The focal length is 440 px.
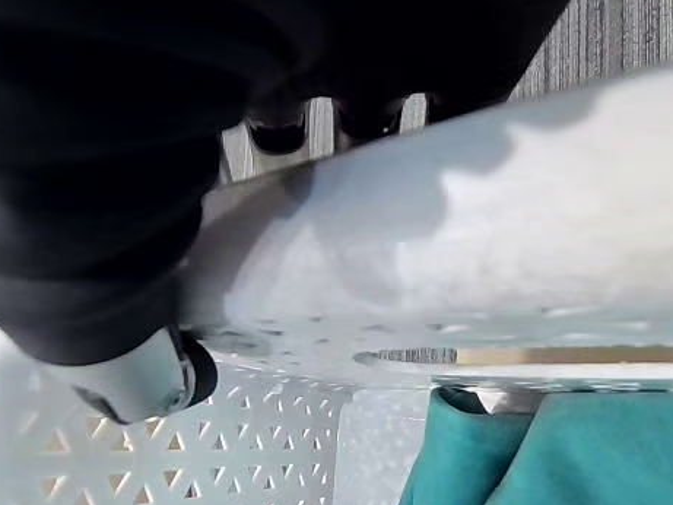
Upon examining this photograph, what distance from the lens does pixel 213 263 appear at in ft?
0.274

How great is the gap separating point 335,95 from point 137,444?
118mm

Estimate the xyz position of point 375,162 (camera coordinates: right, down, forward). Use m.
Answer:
(0.006, -0.014, 0.069)

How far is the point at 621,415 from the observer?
0.143 m

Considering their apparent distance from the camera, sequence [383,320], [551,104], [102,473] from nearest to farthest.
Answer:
[551,104] → [383,320] → [102,473]

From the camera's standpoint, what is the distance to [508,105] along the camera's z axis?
0.060 metres

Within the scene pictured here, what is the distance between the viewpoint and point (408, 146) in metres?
0.066

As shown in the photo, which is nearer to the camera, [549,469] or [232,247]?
[232,247]

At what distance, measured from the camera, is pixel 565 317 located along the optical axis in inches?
2.51

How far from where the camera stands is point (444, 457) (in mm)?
157

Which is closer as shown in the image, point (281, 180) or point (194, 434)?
point (281, 180)

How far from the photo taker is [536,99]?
0.058 meters

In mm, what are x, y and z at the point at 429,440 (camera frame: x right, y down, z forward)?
(36, 73, 165)

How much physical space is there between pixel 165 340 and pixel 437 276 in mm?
52

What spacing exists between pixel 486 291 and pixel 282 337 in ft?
0.173

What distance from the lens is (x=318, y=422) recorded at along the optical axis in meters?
0.218
